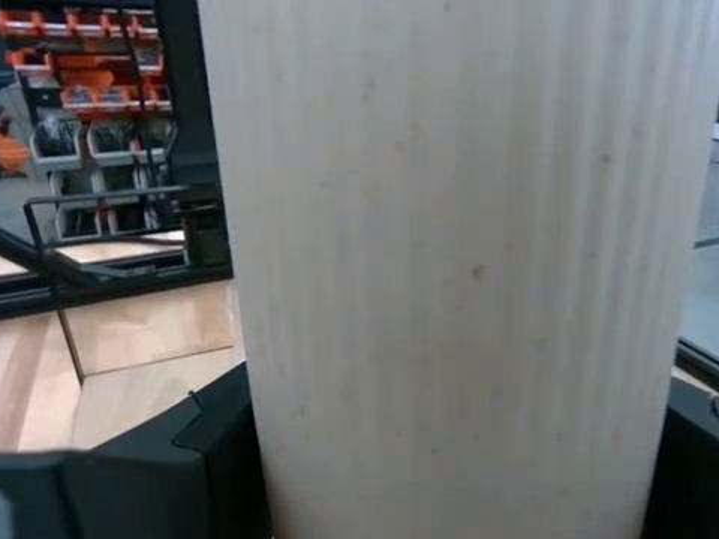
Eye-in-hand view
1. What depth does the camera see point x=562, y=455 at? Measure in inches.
2
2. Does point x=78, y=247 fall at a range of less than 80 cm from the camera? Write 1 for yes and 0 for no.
1
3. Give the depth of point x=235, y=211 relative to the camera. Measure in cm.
6
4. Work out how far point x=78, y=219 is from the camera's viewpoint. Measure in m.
2.02
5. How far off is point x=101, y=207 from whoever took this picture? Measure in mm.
1999
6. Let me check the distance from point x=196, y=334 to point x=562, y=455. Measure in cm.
47
